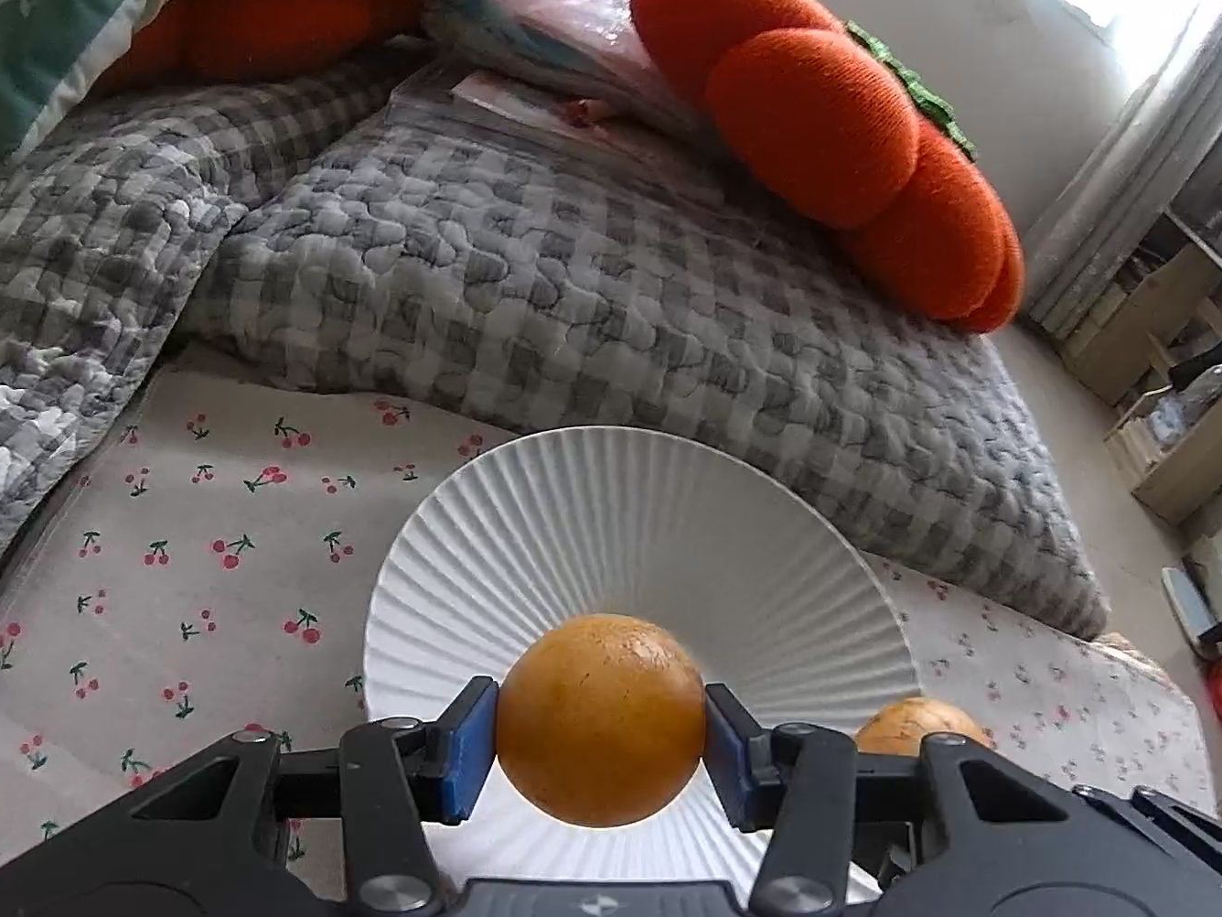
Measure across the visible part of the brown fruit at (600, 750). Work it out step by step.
Actual size ≈ 4.5 cm
Edges: (600, 615), (600, 826)
Size in the image = 826 - 615 = 211 px
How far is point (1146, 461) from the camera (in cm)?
145.7
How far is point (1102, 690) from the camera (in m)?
0.37
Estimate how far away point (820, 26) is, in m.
0.32
